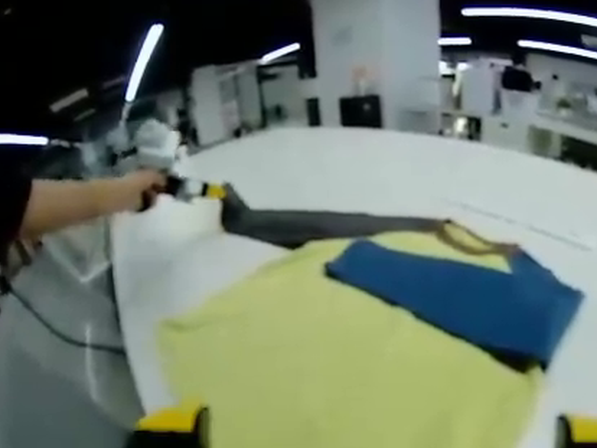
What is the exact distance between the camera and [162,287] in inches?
17.27

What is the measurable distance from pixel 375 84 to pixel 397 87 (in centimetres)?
21.8

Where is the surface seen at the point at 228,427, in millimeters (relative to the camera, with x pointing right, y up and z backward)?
(-69, -162, -208)

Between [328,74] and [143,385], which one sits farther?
[328,74]

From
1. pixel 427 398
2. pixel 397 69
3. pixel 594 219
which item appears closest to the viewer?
pixel 427 398

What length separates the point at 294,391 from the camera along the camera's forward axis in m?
0.230

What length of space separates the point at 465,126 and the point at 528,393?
263.1 cm

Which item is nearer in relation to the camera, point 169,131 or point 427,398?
point 427,398

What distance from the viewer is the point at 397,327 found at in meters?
0.265

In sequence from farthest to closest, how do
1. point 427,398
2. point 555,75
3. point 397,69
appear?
point 555,75, point 397,69, point 427,398

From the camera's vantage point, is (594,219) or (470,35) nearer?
(594,219)

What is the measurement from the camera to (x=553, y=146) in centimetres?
203.7

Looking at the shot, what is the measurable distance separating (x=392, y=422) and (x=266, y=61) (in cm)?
560.9

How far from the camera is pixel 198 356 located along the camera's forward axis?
0.958 ft

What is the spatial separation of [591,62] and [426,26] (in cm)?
351.5

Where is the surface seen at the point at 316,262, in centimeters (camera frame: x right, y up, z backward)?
(2.4, -5.1, -39.9)

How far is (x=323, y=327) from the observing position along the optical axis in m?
0.290

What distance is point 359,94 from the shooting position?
2.830 metres

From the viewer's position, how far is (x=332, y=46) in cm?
281.8

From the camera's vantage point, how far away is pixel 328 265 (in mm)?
383

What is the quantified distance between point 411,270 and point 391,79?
9.342ft

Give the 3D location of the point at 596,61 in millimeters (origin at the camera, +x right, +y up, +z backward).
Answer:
(4646, 3226, -2736)

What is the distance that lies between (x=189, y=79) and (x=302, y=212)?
520.8 cm
